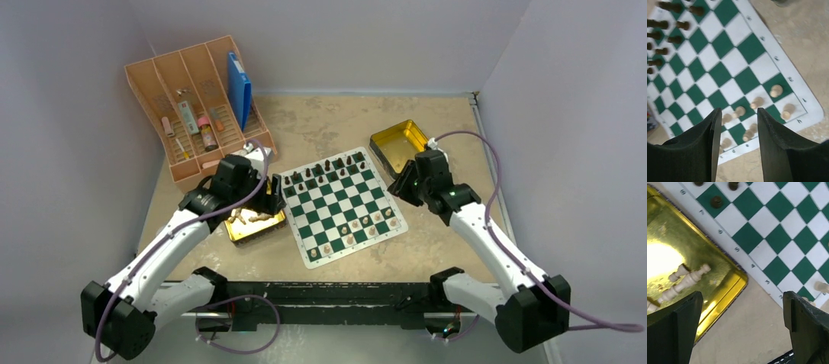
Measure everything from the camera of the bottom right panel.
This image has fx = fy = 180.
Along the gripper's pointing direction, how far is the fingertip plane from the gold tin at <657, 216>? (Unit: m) Around 0.130 m.
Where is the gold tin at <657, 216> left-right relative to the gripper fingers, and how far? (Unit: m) Left 0.123 m.
